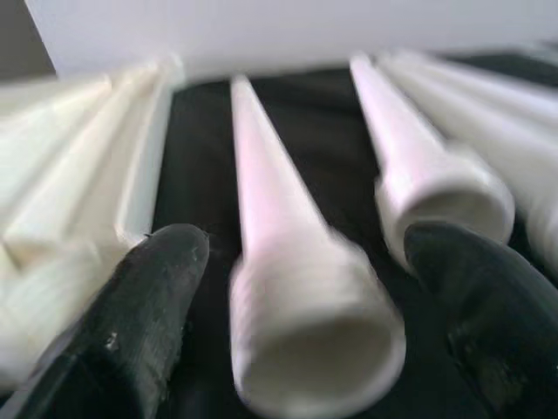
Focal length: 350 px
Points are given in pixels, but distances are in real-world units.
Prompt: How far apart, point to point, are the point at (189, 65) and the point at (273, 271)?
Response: 20.4 inches.

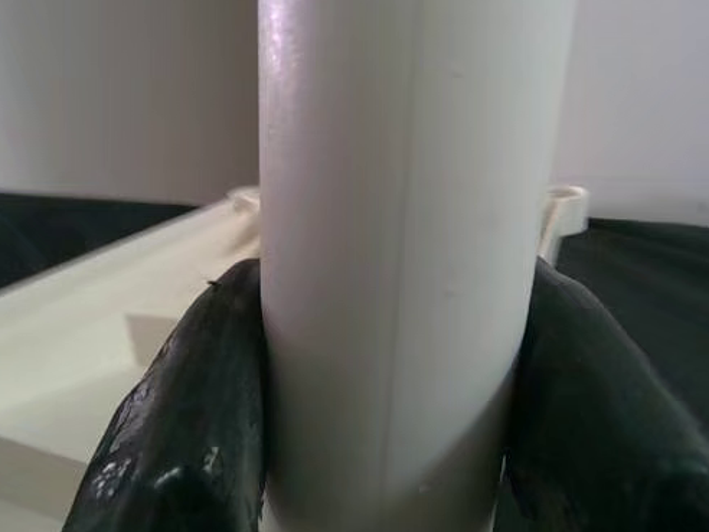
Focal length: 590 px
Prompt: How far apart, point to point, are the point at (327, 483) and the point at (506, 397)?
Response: 1.0 inches.

